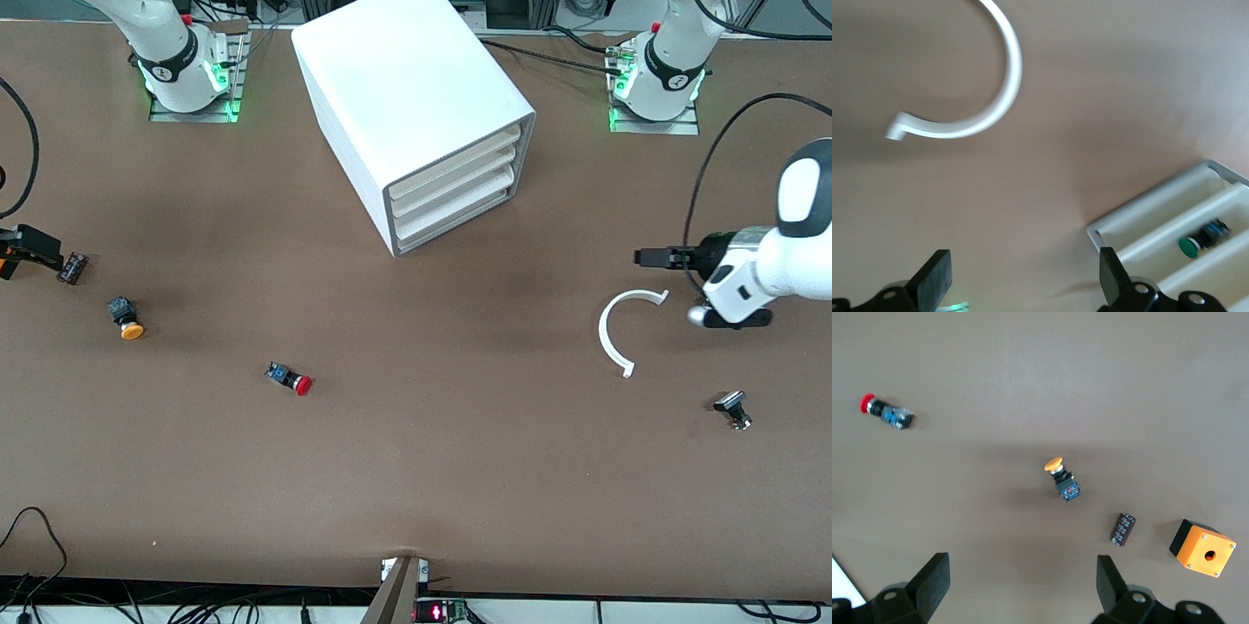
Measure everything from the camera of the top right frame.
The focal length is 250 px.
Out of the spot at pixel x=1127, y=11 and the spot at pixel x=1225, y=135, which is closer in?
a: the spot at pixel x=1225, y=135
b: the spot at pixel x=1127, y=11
b
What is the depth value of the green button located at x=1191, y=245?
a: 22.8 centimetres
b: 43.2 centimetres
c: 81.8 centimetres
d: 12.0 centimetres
b
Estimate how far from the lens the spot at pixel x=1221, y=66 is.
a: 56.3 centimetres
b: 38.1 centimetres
b
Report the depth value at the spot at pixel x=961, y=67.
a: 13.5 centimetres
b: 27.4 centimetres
b
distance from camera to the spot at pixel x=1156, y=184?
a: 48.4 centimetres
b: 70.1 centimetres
a
